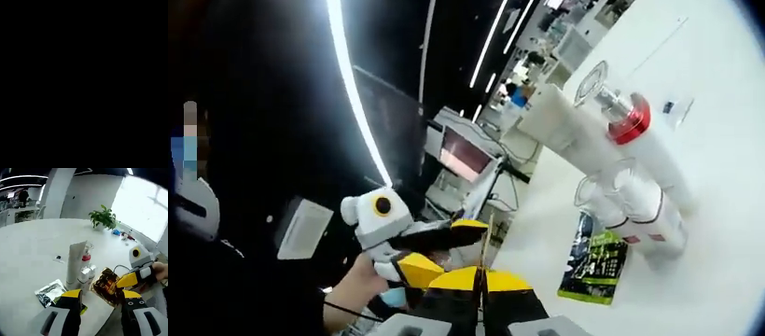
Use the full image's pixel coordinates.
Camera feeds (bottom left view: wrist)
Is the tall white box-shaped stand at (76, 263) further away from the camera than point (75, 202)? no
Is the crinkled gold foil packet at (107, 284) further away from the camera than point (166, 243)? no
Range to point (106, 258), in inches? 20.6 inches
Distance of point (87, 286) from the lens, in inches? 10.9 inches
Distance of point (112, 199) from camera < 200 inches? yes
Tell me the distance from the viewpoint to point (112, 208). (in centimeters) 220.6 centimeters
